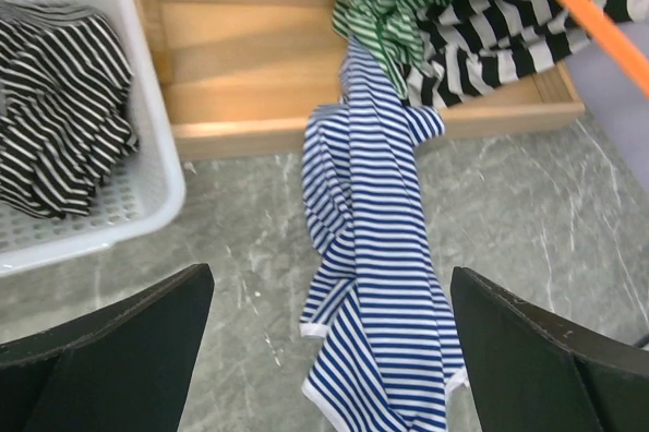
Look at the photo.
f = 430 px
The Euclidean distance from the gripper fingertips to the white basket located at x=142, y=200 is 35.1 centimetres.
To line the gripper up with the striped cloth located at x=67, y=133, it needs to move 24.9 centimetres to the left.
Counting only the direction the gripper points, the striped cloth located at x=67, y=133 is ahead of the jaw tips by 22.0 centimetres.
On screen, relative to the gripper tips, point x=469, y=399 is lower.
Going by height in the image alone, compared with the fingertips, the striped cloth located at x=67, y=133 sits higher.
